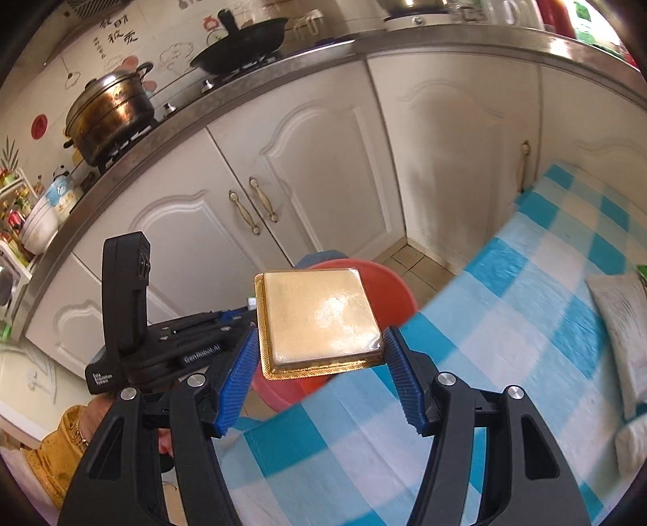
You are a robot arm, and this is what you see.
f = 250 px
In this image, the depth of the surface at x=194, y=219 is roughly 48 cm.
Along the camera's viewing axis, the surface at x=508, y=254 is 18 cm out.
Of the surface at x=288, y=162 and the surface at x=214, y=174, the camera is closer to the surface at x=214, y=174.
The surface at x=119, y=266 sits 12 cm from the camera.
